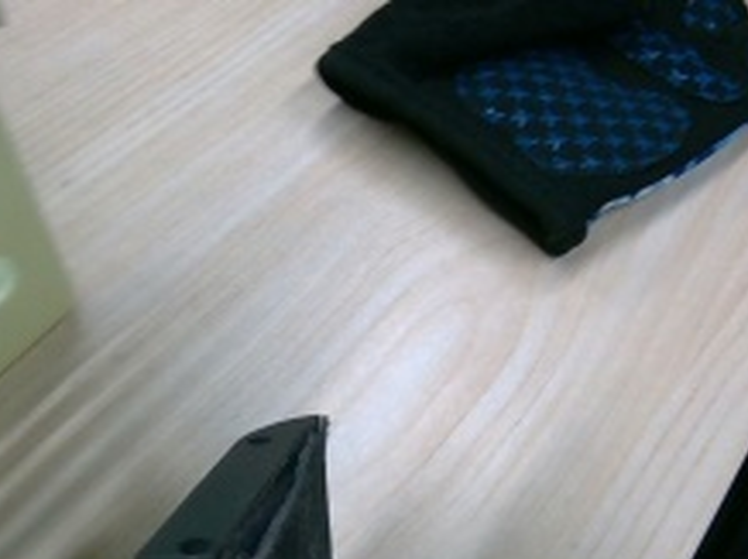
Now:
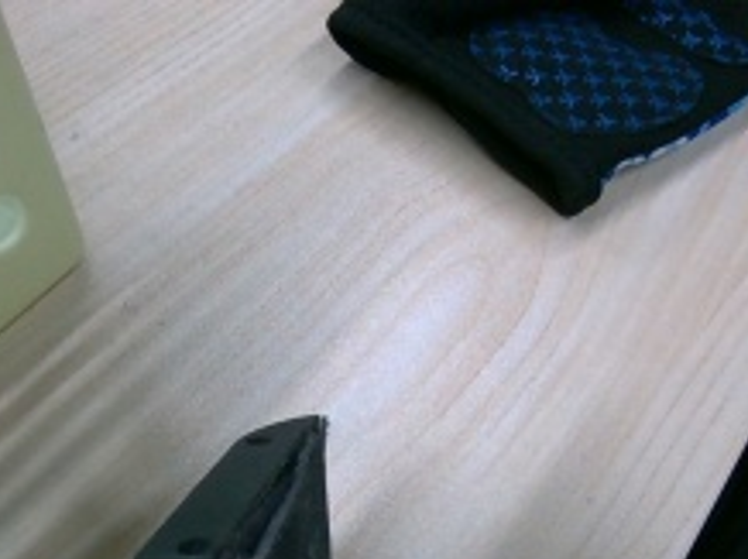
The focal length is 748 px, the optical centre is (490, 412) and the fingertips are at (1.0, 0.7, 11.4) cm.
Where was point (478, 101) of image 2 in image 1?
[464, 145]
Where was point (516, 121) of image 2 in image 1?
[502, 165]
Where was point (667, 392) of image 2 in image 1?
[652, 434]
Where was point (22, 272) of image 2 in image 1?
[11, 326]
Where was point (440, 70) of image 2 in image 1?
[427, 114]
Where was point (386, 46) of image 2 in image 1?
[373, 91]
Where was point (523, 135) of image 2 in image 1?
[508, 179]
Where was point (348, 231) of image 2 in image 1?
[336, 275]
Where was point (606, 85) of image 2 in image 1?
[592, 125]
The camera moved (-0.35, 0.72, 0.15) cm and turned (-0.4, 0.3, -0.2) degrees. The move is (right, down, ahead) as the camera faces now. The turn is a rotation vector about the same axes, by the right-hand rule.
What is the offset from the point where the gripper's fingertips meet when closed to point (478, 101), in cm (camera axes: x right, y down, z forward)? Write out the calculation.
Same point in image 1: (464, 145)
Lens distortion: small
With the camera's turn undone = (464, 145) rotated by (0.4, -0.3, 0.2) degrees = (461, 139)
Parallax in y = 139 - 101 = 38 px
Pixels from centre = 139 - 412 = -273 px
Depth = (focal length · move down - pixels from centre · move ahead) / parallax = (748 · 0.72 - (-273) · 0.15) / 38 = (538.56 - (-40.95)) / 38 = 579.51 / 38 = 15.3 cm
Right of the camera = (x - centre x) · depth / focal length = (478 - 490) · 15.3 / 748 = -0.2 cm
Down from the camera = (y - centre y) · depth / focal length = (101 - 412) · 15.3 / 748 = -6.4 cm
Offset = (right, down, depth) - fingertips = (-0.2, -6.4, 15.3) - (1.0, 0.7, 11.4) = (-1.2, -7.1, 3.9) cm
Between the fingers? no
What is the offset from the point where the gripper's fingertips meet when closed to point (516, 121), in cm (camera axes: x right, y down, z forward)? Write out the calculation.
Same point in image 1: (502, 165)
Lens distortion: small
With the camera's turn undone = (502, 165) rotated by (0.4, -0.3, 0.2) degrees = (499, 159)
Parallax in y = 159 - 121 = 38 px
Pixels from centre = 159 - 412 = -253 px
Depth = (focal length · move down - pixels from centre · move ahead) / parallax = (748 · 0.72 - (-253) · 0.15) / 38 = (538.56 - (-37.95)) / 38 = 576.51 / 38 = 15.2 cm
Right of the camera = (x - centre x) · depth / focal length = (516 - 490) · 15.2 / 748 = 0.5 cm
Down from the camera = (y - centre y) · depth / focal length = (121 - 412) · 15.2 / 748 = -5.9 cm
Offset = (right, down, depth) - fingertips = (0.5, -5.9, 15.2) - (1.0, 0.7, 11.4) = (-0.5, -6.6, 3.8) cm
Between the fingers? no
